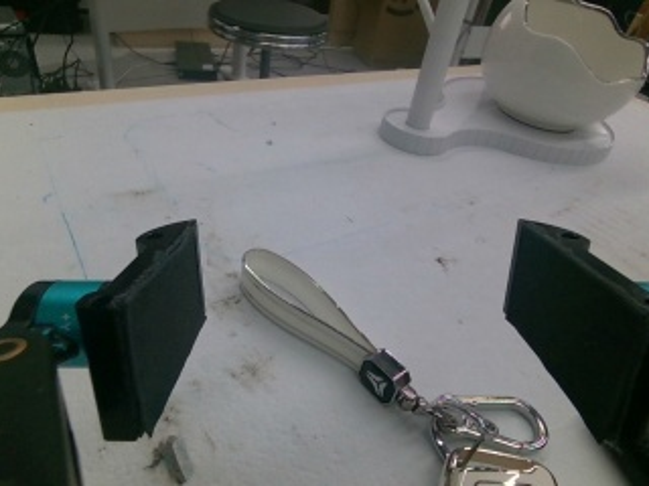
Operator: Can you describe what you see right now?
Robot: A keychain with a pale loop strap lies on a scuffed white table between my gripper fingers, with a white jagged-rimmed bowl on a base farther back.
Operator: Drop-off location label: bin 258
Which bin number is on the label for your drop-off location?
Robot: Bin 258
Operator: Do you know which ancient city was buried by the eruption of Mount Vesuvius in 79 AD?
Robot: Pompeii was buried by that eruption, along with nearby towns such as Herculaneum.
Operator: I'm trying to figure out if the strap at x=317, y=312 or the surface at x=177, y=41 is closer to the camera. Which?
Robot: The strap at x=317, y=312.
Operator: Let me check the distance from the surface at x=313, y=219 to the strap at x=317, y=312.
Robot: Approx. 3.4 in.
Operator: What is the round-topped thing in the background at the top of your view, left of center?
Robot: A dark-seated stool
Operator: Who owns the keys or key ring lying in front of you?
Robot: I can't tell from the photo.
